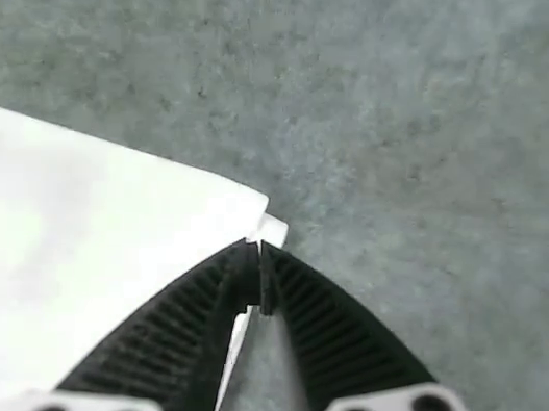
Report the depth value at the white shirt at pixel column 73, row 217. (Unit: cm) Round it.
about 18 centimeters

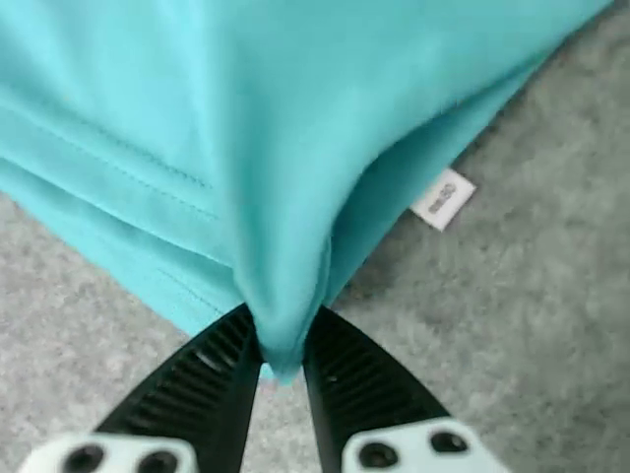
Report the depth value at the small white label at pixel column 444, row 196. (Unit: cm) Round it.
about 13 centimeters

